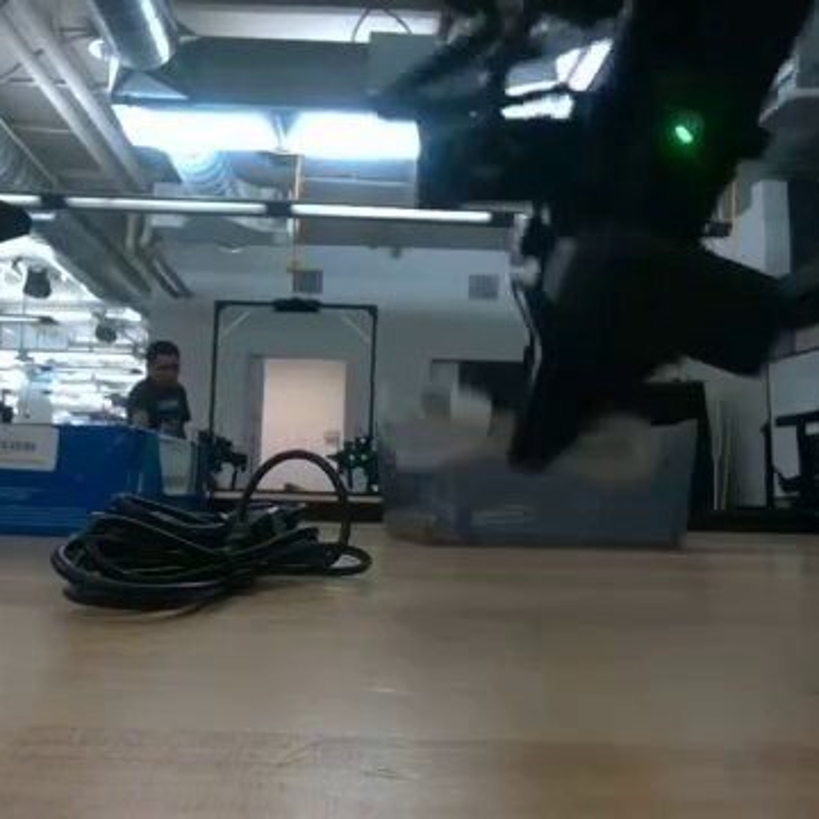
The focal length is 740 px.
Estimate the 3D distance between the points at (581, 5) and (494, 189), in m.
0.062
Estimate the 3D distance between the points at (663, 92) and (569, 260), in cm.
8.5
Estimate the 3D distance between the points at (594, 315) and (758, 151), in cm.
10.4
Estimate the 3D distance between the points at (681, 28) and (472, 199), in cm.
8.4
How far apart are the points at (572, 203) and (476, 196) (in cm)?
3.3
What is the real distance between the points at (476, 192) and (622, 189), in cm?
4.9
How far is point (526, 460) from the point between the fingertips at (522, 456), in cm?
1.0
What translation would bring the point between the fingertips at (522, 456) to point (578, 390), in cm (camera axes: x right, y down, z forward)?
1.5, -2.7, -3.0
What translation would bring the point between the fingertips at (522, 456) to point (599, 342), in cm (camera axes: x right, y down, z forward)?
2.1, -4.5, -3.6
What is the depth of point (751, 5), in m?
0.233
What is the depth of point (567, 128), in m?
0.254
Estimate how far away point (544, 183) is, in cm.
25.7
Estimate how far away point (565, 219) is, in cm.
25.6
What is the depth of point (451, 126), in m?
0.239
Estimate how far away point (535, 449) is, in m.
0.300
